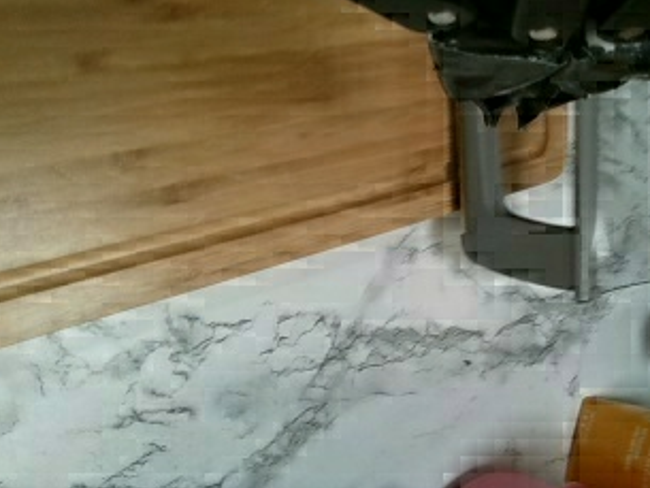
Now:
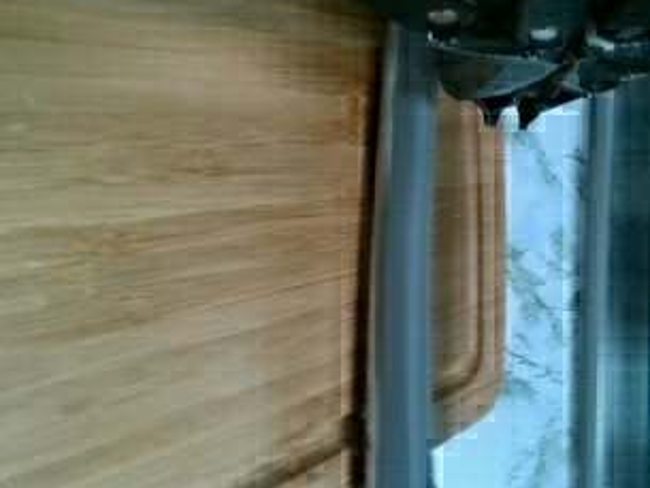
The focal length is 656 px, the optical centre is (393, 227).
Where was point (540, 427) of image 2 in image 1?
[625, 208]
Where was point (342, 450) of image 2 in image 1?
[445, 182]
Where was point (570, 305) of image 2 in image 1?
out of view
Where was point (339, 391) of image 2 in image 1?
[442, 148]
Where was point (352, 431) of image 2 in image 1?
[451, 171]
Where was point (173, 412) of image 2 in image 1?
[346, 145]
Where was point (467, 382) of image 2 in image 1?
[538, 156]
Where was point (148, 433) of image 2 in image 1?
[334, 153]
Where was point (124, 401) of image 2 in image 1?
[322, 136]
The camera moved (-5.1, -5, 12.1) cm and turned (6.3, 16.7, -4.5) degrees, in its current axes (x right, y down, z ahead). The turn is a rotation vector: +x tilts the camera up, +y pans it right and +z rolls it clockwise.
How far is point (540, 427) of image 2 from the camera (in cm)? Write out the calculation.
In image 1: (625, 208)
Lens distortion: small
Corrected for the turn = (625, 208) rotated by (-6.3, -16.7, 4.5) degrees = (423, 290)
Disparity in y = 290 − 427 = -137 px
Pixels from centre = 290 − 227 = 63 px
Depth = (focal length × move down − pixels from centre × move ahead) ÷ disparity = (656 × (-5) − 63 × 12.1) ÷ (-137) = (-3280 − 762.3) ÷ (-137) = -4042.3 ÷ (-137) = 29.5 cm
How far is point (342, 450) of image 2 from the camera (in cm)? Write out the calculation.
In image 1: (445, 182)
Lens distortion: small
Corrected for the turn = (445, 182) rotated by (-6.3, -16.7, 4.5) degrees = (252, 251)
Disparity in y = 251 − 450 = -199 px
Pixels from centre = 251 − 227 = 24 px
Depth = (focal length × move down − pixels from centre × move ahead) ÷ disparity = (656 × (-5) − 24 × 12.1) ÷ (-199) = (-3280 − 290.4) ÷ (-199) = -3570.4 ÷ (-199) = 17.9 cm
